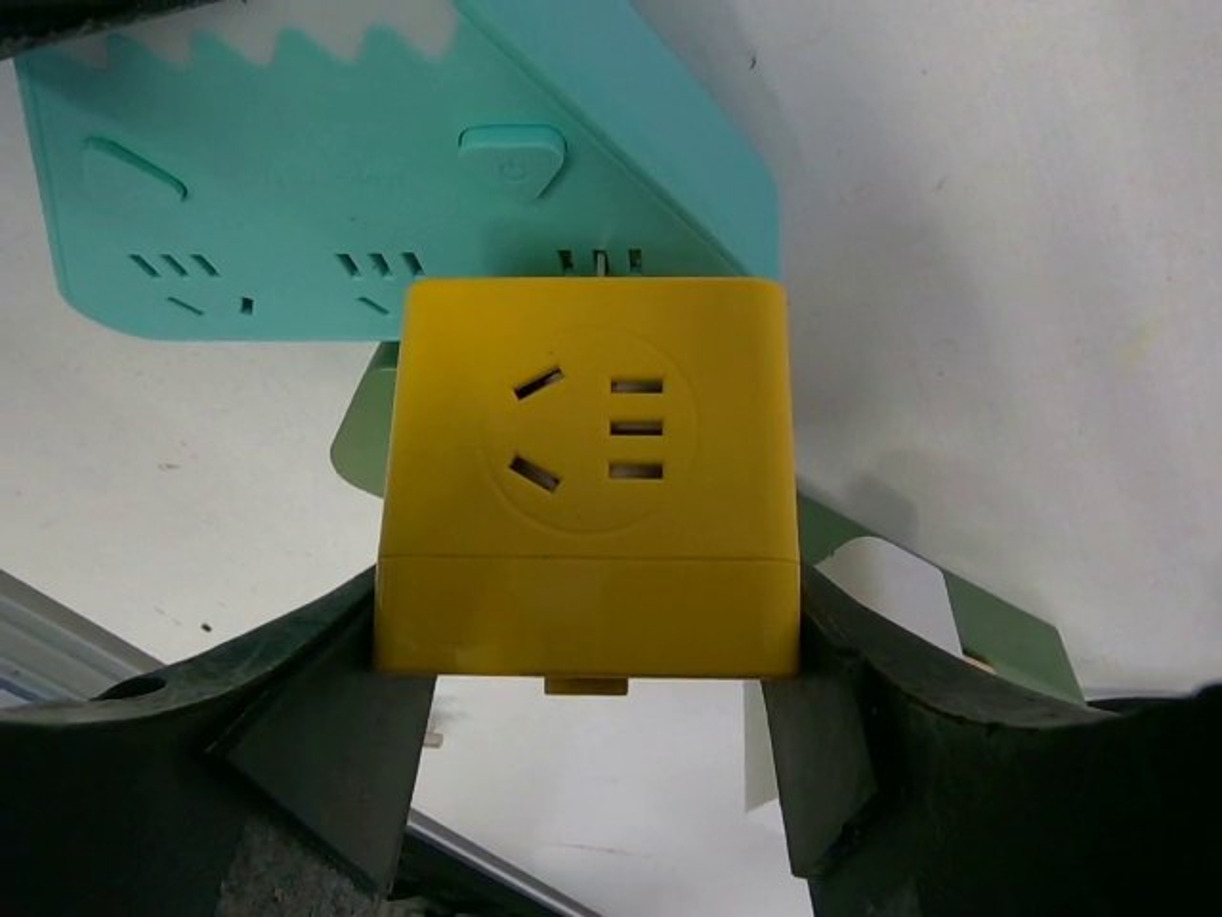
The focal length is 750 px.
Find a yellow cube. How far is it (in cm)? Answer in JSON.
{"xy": [592, 516], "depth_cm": 10.2}
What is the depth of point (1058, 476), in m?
0.21
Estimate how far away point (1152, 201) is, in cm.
16.1
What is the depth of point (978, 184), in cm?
16.1
